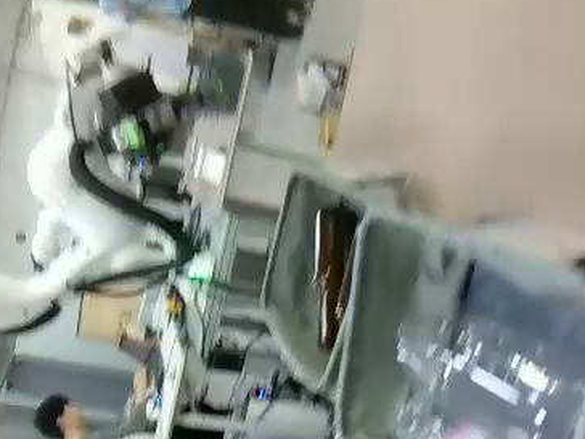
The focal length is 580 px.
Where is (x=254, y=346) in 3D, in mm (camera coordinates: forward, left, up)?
(2314, 150, -518)

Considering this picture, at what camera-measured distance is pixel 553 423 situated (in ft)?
1.24

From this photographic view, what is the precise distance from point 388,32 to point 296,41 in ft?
11.90

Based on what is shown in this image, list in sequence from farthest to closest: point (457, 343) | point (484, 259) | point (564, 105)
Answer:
point (457, 343) → point (564, 105) → point (484, 259)

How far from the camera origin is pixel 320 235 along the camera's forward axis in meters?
0.76

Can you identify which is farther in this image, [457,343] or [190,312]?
[190,312]

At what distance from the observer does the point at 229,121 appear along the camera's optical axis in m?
2.17

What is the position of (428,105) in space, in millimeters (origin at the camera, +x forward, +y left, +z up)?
(666, -162, 136)

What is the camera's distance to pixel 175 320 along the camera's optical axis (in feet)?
8.21

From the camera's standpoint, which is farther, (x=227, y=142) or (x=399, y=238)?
(x=227, y=142)

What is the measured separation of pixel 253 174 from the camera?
9.523ft

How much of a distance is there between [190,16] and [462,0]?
12.116ft

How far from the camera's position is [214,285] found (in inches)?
81.57

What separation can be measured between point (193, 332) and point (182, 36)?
2.67 m

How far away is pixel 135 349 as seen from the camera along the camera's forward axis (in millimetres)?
3049

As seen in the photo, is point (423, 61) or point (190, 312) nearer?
point (423, 61)

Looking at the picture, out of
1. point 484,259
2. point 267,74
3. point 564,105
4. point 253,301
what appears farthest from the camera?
point 267,74

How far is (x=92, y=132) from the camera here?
2.013ft

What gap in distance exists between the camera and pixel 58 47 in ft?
16.70

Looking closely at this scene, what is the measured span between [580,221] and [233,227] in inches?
70.22

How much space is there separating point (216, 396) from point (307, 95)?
151.8cm

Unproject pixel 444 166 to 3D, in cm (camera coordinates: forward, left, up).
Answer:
(61.1, -16.5, 5.9)

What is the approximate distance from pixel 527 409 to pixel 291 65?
4131 mm
